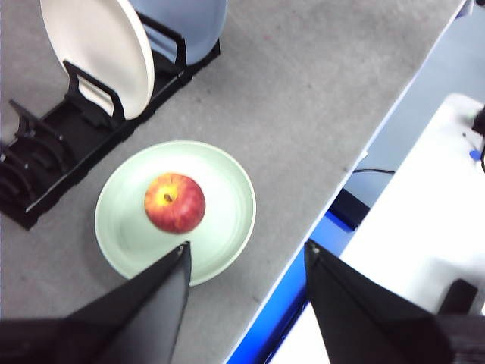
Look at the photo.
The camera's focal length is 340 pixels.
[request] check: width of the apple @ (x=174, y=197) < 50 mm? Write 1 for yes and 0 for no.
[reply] 0
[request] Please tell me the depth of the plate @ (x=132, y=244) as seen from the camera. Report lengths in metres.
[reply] 0.435 m
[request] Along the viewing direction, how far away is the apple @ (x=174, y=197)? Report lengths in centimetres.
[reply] 39.2 cm
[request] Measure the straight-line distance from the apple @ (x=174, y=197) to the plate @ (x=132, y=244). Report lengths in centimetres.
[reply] 9.8 cm
